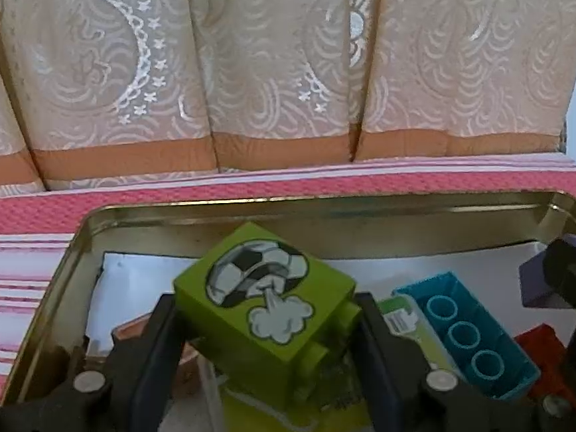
Question: The green block at (271, 312): how wide? Measure in cm.
Answer: To grasp the green block at (271, 312), the gripper must open about 5cm.

Question: How far back from the lens is the metal tin at (396, 225)? Measure in cm.
Answer: The metal tin at (396, 225) has a depth from the camera of 22cm.

Question: Estimate the distance between the camera and the green block at (271, 312). Measure in cm.
Answer: The camera sees the green block at (271, 312) at a depth of 10cm.

